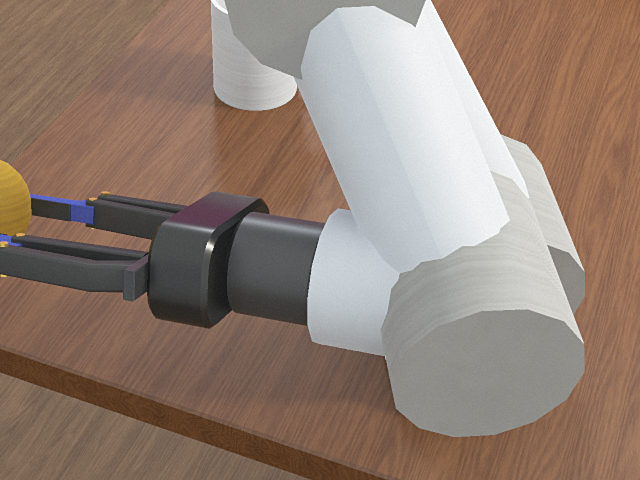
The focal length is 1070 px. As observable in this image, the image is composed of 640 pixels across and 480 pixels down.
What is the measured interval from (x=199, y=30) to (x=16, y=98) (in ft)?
3.42

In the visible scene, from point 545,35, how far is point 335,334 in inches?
22.69

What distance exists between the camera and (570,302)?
61.8 centimetres

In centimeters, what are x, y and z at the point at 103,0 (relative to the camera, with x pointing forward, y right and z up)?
(218.7, -44.1, 48.8)

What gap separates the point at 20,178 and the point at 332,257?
19.4cm

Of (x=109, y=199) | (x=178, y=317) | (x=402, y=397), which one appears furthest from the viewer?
(x=109, y=199)

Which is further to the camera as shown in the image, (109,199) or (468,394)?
(109,199)

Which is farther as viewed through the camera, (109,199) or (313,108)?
(109,199)

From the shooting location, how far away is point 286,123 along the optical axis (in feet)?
2.90

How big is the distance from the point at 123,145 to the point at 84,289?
0.36 m

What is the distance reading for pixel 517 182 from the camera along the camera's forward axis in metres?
0.60

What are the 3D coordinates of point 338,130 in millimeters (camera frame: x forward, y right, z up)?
(488, 8, 50)

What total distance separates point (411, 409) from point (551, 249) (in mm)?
144

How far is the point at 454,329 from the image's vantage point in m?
0.46

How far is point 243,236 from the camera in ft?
1.73

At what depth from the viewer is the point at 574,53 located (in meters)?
0.98

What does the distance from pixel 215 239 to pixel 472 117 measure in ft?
0.49

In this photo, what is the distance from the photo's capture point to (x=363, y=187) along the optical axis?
1.610 feet

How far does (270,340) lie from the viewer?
2.324 ft

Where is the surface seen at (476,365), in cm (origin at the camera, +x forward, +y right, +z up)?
(47.8, 7.0, -5.6)

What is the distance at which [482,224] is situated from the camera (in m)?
0.49

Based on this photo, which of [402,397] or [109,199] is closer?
[402,397]

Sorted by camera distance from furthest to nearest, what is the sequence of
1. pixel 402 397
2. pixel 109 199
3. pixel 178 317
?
pixel 109 199
pixel 178 317
pixel 402 397
